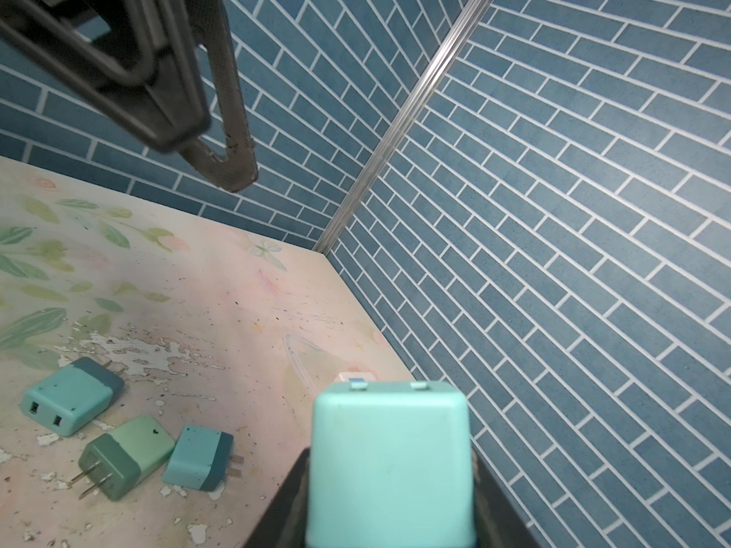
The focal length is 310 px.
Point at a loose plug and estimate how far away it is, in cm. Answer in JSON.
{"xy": [71, 401], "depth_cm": 23.6}
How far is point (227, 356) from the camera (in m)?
0.406
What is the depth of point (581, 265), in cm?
55.9
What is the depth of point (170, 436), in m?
0.264
